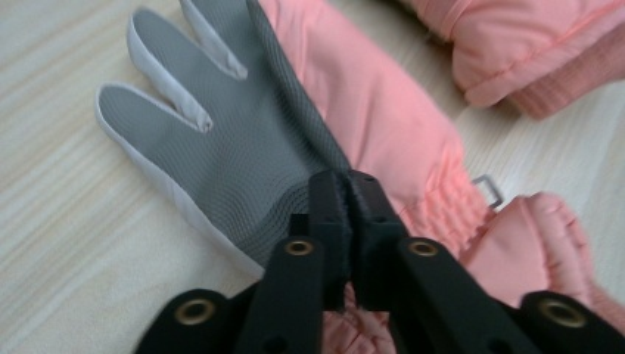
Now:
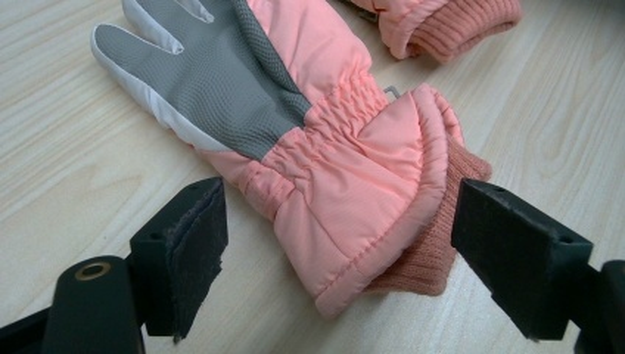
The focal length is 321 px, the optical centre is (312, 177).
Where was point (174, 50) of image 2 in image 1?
[201, 125]
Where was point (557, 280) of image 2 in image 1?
on the gripper
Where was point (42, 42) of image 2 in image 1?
[35, 96]
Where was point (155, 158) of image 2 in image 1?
[183, 258]
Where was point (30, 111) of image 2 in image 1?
[28, 196]
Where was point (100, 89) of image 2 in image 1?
[110, 161]
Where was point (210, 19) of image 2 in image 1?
[242, 74]
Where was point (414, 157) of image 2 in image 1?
hidden
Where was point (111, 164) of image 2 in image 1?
[130, 268]
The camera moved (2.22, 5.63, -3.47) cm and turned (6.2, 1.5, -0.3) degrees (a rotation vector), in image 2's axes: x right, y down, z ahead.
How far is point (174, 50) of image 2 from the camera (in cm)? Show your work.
In image 1: (201, 125)
Lens distortion: small
With the camera's turn undone = (201, 125) rotated by (-6.2, -1.5, 0.3) degrees = (193, 159)
Parallax in y = 159 − 50 = 109 px
Pixels from centre = 159 − 177 = -18 px
Depth = (focal length × move down − pixels from centre × move ahead) / parallax = (321 × 5.63 − (-18) × (-3.47)) / 109 = (1807.23 − 62.46) / 109 = 1744.77 / 109 = 16.0 cm
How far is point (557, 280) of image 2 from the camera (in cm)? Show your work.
In image 1: it moves with the camera, so can't triangulate
Depth by eye ≈ 6.5 cm
